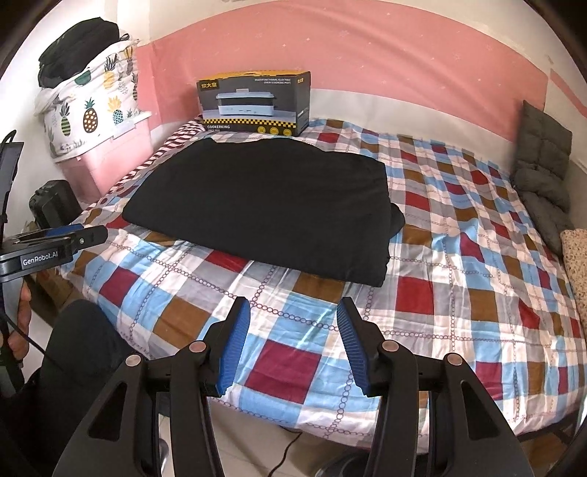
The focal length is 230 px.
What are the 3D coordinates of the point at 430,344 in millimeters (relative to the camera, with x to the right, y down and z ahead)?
(197, 139, 259)

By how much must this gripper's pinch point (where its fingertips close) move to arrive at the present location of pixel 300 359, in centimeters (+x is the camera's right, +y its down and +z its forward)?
(0.8, 9.9, 12.2)

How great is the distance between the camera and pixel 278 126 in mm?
750

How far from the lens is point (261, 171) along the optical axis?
404 millimetres

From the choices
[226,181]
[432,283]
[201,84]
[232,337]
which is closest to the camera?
[232,337]

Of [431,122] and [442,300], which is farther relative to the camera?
[431,122]

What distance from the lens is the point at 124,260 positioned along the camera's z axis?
1.117ft

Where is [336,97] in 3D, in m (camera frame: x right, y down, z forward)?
(0.185, -0.624, 0.779)

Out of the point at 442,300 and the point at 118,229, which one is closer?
the point at 442,300

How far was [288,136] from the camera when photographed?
29.84 inches

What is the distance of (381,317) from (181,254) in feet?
1.115

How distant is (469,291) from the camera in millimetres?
317

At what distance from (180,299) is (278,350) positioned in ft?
0.533

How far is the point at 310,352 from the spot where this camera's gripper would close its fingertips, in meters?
0.160

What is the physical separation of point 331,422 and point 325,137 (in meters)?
0.809

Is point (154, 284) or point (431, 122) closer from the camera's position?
point (154, 284)

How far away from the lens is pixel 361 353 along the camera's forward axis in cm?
7.6

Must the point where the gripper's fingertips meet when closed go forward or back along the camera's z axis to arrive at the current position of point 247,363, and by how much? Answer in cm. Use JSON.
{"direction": "forward", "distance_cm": 11.6}

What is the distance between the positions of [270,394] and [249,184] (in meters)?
0.327

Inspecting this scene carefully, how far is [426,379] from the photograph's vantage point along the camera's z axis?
6.1 cm

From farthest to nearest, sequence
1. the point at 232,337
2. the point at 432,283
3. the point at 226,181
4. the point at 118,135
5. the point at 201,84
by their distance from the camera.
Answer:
the point at 201,84
the point at 118,135
the point at 226,181
the point at 432,283
the point at 232,337

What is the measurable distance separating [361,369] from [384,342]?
0.014m

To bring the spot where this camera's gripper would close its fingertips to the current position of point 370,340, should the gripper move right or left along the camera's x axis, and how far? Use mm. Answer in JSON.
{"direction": "right", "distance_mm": 30}

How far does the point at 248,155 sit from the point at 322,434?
508mm

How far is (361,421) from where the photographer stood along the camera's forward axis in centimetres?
19.3

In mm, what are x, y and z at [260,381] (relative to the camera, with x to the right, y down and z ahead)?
(-37, 156, 229)

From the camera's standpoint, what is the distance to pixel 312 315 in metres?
0.297
